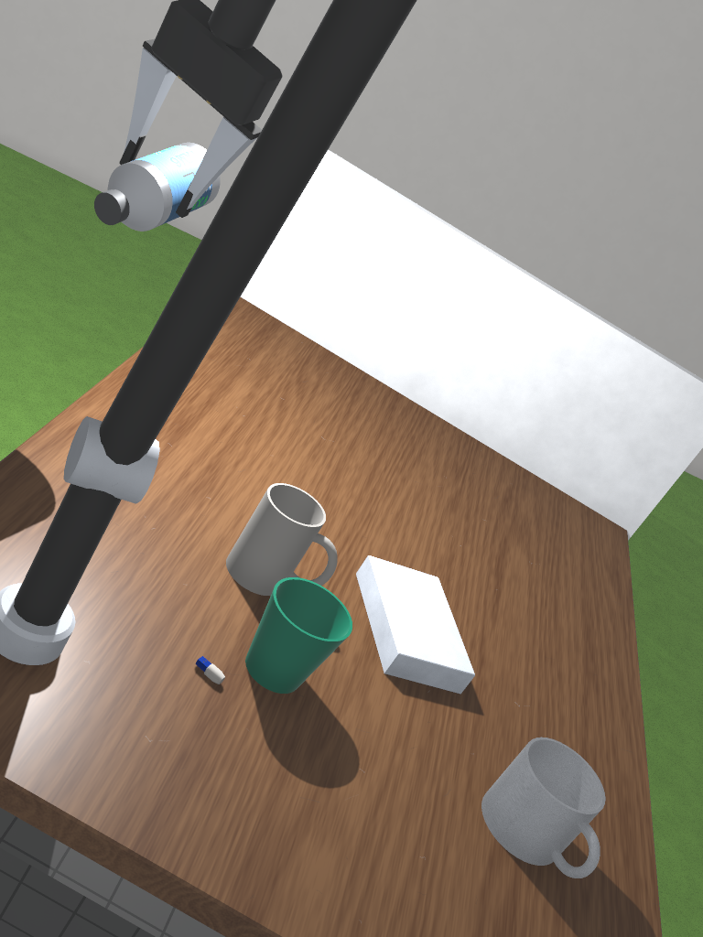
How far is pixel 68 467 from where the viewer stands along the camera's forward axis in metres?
0.826

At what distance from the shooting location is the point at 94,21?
3442mm

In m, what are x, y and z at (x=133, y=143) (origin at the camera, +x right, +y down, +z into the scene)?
(-0.205, -0.306, 1.019)

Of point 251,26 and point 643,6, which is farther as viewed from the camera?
point 643,6

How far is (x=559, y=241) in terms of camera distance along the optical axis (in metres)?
3.940

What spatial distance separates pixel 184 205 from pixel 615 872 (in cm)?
77.0

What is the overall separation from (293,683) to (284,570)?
0.144 m

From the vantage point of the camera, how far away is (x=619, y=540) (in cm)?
174.8

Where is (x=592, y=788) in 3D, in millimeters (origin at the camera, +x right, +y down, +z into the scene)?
(231, 306, 1038)

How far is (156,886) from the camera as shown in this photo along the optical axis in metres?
0.809

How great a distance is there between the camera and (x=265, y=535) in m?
1.105

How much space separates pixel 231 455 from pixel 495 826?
21.92 inches

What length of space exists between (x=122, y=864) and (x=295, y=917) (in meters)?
0.138

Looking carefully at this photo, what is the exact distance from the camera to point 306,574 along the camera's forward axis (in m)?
1.212

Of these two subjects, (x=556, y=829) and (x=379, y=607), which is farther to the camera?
(x=379, y=607)

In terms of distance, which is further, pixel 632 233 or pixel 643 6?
pixel 632 233

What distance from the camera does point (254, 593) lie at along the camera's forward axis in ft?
3.723
